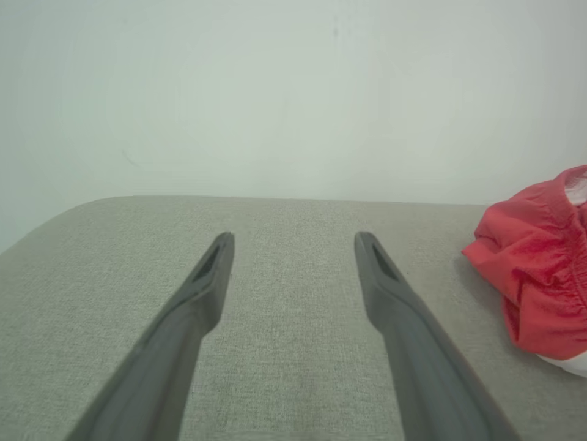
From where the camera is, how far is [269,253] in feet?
1.04

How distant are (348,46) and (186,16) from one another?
0.29 meters

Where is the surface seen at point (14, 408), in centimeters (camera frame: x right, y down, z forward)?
(-18.3, 12.3, 17.4)

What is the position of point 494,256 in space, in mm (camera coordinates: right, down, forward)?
(173, 31, 250)

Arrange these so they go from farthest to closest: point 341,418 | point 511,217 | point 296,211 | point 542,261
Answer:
point 296,211 → point 511,217 → point 542,261 → point 341,418

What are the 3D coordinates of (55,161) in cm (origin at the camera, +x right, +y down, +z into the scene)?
(-49.1, -12.3, 59.2)

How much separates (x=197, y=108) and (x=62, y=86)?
0.26m

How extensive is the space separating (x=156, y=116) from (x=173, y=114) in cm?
3.3

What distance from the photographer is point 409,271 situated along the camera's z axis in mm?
297

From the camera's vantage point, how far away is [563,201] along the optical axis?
24.5 cm

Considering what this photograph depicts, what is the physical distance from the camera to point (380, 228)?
38.0 cm

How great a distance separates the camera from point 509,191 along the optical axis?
2.119 feet

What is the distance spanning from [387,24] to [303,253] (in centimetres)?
45.0

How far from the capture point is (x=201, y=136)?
1.925 ft

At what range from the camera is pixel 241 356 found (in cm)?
21.1

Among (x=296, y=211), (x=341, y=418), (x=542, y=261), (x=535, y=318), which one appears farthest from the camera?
(x=296, y=211)

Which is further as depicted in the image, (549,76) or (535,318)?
(549,76)

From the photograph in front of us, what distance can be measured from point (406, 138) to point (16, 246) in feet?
2.15

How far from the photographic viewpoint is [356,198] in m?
0.65

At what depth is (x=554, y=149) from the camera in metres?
0.61

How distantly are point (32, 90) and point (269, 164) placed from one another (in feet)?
1.54

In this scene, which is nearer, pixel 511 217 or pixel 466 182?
pixel 511 217

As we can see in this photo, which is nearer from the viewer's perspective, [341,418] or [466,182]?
[341,418]
